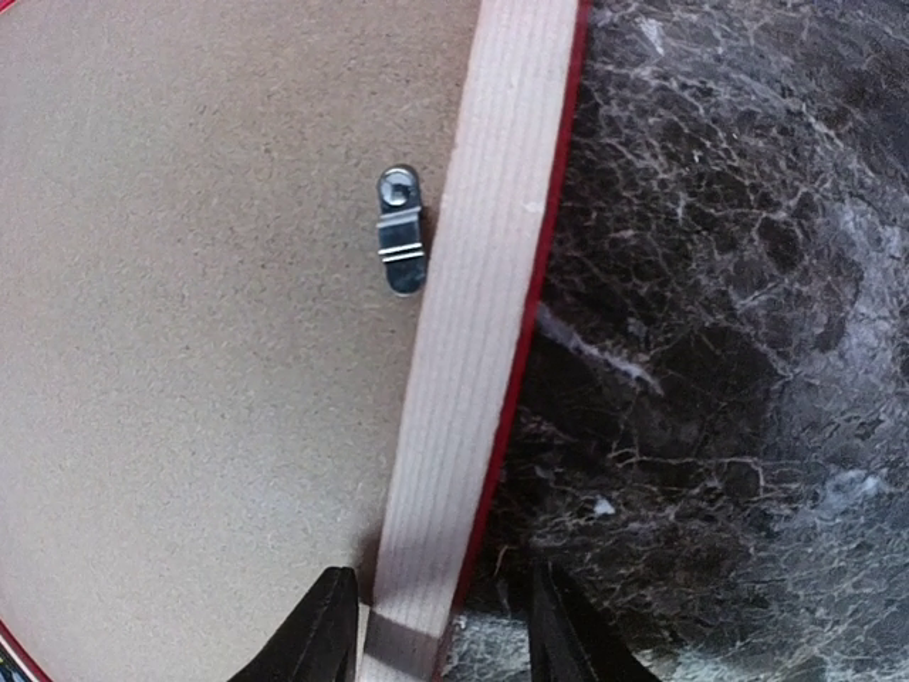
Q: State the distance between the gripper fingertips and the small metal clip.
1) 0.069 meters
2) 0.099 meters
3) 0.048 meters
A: 1) 0.069 meters
